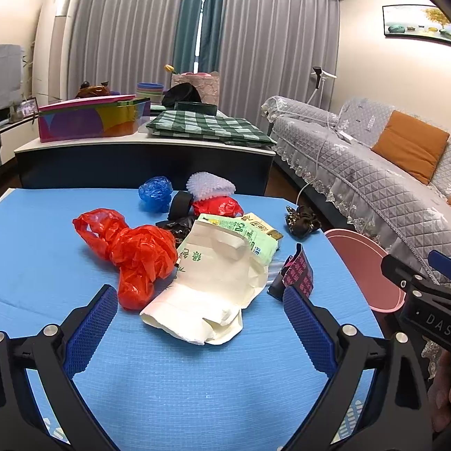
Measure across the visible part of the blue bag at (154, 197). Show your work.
Actual size ~ 6.4 cm
Edge pixels: (152, 213), (157, 176)
Size in the image = sqrt((157 - 152)**2 + (213 - 176)**2) = 37 px
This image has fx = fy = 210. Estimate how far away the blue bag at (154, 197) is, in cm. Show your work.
Distance = focal length * actual size / size in the image = 210 * 6.4 / 37 = 36.3 cm
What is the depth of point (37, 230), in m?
0.282
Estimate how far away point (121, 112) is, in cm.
36.0
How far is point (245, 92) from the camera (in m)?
1.850
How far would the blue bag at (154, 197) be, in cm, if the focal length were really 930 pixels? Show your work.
Distance = focal length * actual size / size in the image = 930 * 6.4 / 37 = 160.9 cm
